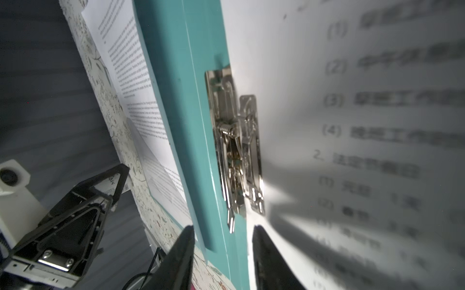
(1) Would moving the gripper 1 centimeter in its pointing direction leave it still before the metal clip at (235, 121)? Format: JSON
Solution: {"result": true}
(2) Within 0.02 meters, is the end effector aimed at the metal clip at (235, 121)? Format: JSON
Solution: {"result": false}
